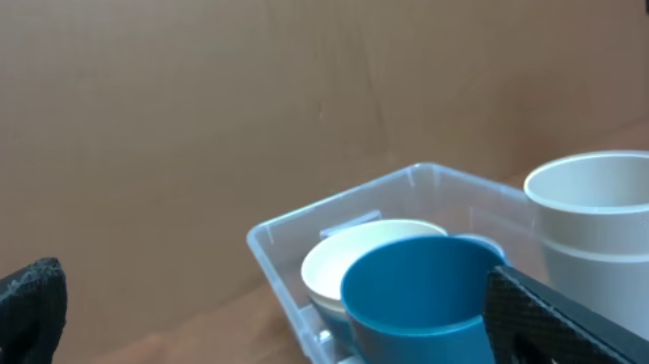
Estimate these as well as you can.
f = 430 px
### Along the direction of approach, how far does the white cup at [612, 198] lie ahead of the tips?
18.3 centimeters.

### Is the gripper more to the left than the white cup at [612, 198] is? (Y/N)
Y.

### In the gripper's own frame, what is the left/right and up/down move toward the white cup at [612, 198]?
Right by 24.3 centimeters, down by 10.7 centimeters.

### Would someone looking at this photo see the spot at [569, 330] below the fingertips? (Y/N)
Y.

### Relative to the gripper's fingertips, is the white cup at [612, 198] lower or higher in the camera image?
Higher.

